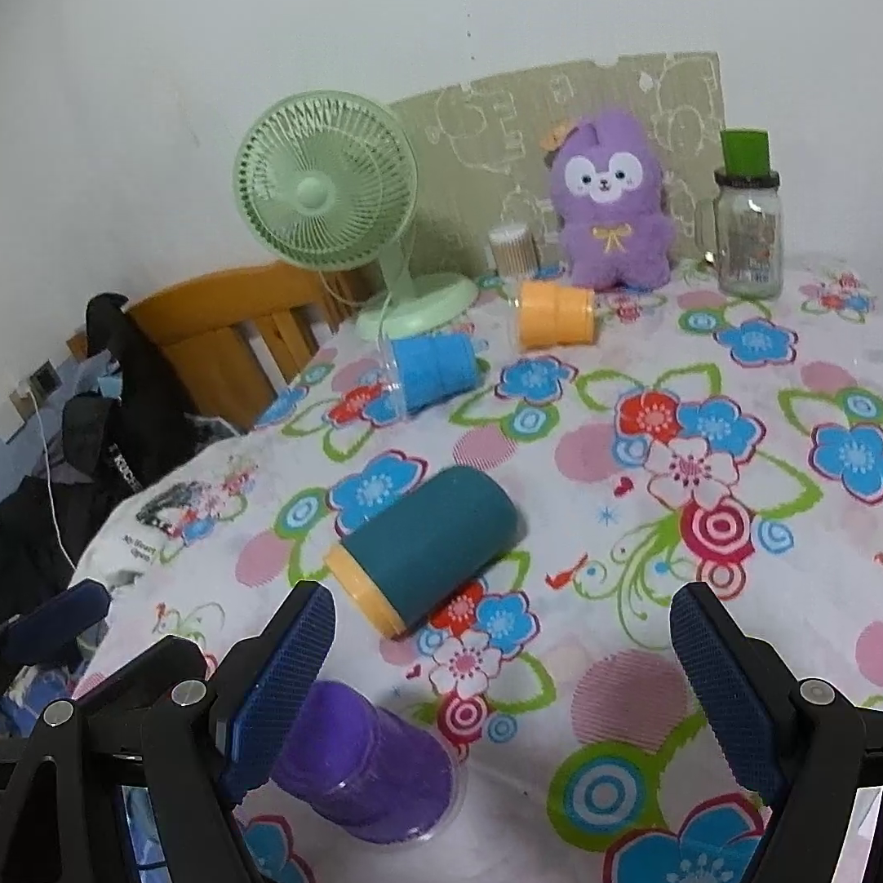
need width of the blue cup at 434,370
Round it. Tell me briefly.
Approximately 3 inches.

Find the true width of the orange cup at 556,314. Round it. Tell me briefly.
Looks like 3 inches.

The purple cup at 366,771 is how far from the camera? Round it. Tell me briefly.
About 6 inches from the camera.

